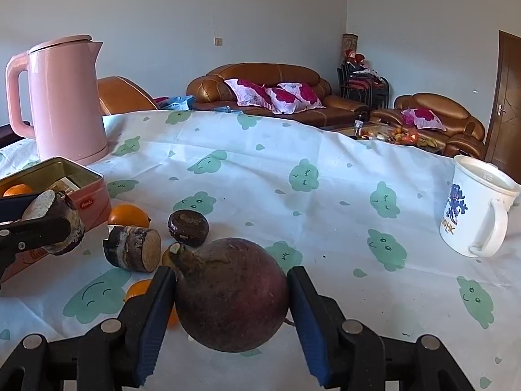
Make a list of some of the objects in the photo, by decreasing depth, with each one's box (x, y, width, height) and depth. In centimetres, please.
1. pink and white pillow: [277, 83, 47, 26]; 285.7 cm
2. pink and white pillow: [267, 86, 41, 28]; 256.7 cm
3. pink and white pillow: [401, 108, 46, 23]; 256.4 cm
4. brown leather sofa: [187, 63, 181, 67]; 245.3 cm
5. pink and white pillow: [225, 79, 51, 33]; 239.9 cm
6. brown leather sofa: [97, 76, 61, 40]; 131.1 cm
7. pink electric kettle: [5, 35, 102, 130]; 39.2 cm
8. orange fruit: [108, 204, 42, 24]; 24.9 cm
9. orange fruit: [124, 279, 54, 48]; 17.3 cm

